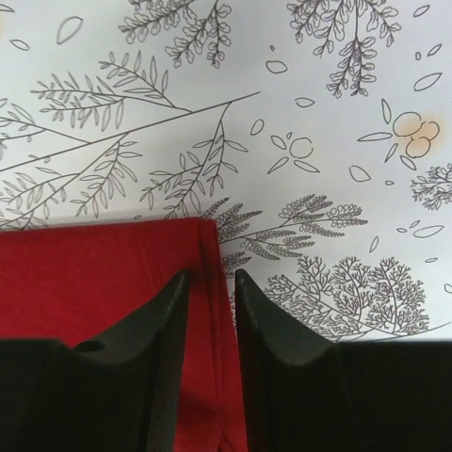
[request] Along the direction of approach, how far does the red cloth at (61, 282) lie ahead of the tips? Use a full sentence.
[reply] In the pointing direction, the distance still to close between the jaws and the red cloth at (61, 282) is 6 millimetres.
[request] Left or right of the gripper: the red cloth at (61, 282)? Use a full sentence.
[reply] Relative to the end effector, the red cloth at (61, 282) falls on the left.
